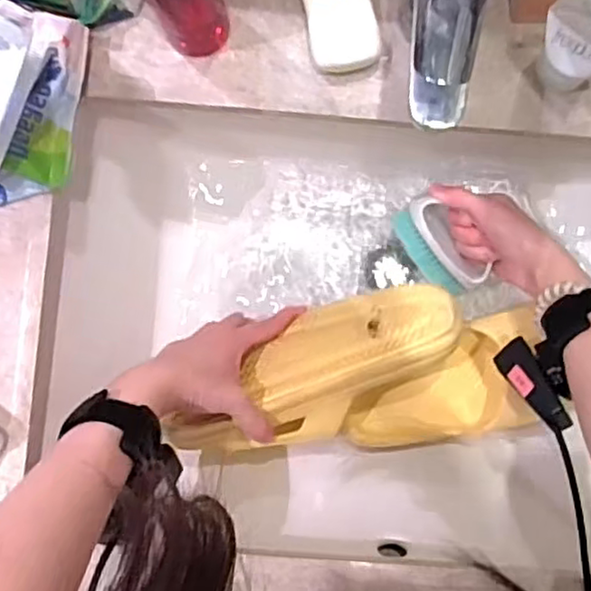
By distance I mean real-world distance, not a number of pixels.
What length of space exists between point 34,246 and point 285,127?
10.02 inches

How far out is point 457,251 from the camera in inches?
22.70

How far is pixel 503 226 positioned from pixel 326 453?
25.3 centimetres

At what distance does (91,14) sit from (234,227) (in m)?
0.223

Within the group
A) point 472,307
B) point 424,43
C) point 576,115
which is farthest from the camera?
point 472,307

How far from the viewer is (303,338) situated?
0.549m

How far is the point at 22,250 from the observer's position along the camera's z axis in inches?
18.66

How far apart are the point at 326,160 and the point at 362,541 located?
0.343 meters

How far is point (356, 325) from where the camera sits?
1.766 ft

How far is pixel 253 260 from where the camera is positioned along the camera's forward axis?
63.5cm

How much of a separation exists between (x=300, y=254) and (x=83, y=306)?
0.201 metres

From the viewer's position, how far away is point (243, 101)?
477 mm

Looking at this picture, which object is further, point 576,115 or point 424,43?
point 576,115

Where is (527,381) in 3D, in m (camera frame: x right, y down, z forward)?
(0.167, 0.062, 0.459)

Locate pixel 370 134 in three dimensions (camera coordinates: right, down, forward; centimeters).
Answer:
(7.1, -15.1, 61.5)

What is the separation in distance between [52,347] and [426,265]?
0.313 meters

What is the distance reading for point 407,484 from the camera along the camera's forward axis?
0.555 m

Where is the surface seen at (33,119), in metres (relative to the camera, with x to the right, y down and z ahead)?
(-0.165, -0.111, 0.438)

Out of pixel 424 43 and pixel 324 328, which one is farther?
pixel 324 328

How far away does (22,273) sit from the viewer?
47.4cm

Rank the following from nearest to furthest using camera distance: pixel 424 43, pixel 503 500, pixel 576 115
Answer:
1. pixel 424 43
2. pixel 576 115
3. pixel 503 500

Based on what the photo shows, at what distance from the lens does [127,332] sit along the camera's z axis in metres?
0.587

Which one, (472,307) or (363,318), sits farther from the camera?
(472,307)
